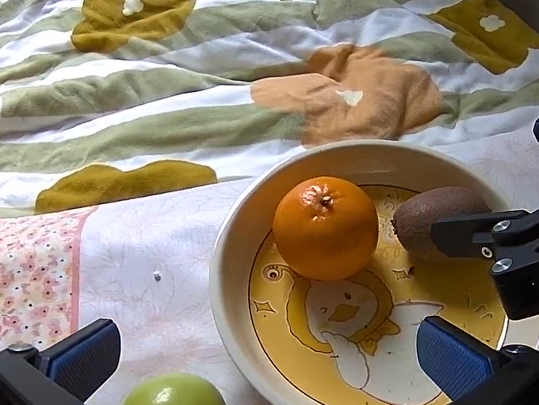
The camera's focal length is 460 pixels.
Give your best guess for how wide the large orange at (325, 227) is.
5.9 centimetres wide.
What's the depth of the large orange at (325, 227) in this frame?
About 24.5 centimetres from the camera.
